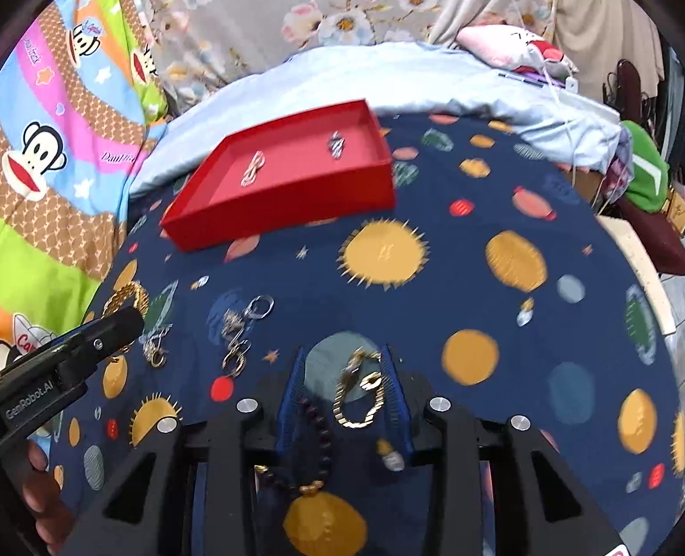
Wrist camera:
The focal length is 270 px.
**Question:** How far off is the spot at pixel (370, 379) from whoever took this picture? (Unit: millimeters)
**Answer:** 154 mm

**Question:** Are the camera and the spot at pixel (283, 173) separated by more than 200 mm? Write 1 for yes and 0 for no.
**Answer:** 1

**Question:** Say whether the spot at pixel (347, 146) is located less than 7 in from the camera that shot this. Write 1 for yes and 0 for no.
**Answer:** 0

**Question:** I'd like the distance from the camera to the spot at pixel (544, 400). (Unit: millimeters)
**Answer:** 118 mm

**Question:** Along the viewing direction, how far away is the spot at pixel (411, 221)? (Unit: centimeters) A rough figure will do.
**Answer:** 23 cm

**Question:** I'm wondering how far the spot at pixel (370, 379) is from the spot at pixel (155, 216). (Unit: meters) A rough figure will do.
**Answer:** 0.44 m

